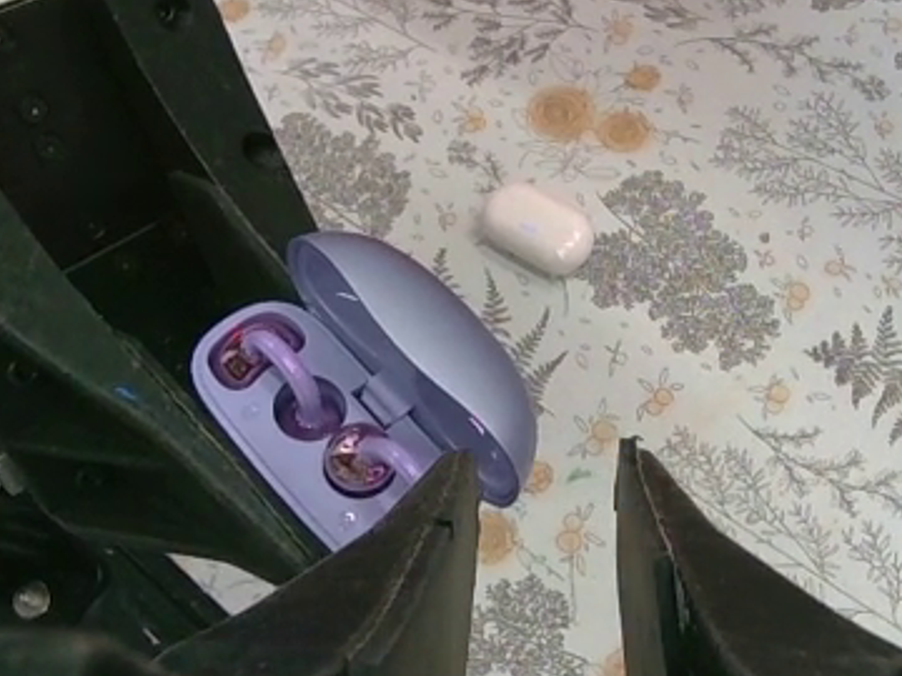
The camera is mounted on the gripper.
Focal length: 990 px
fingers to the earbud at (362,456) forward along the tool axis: 17 mm
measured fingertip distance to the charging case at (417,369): 33 mm
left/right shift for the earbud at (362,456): left by 33 mm
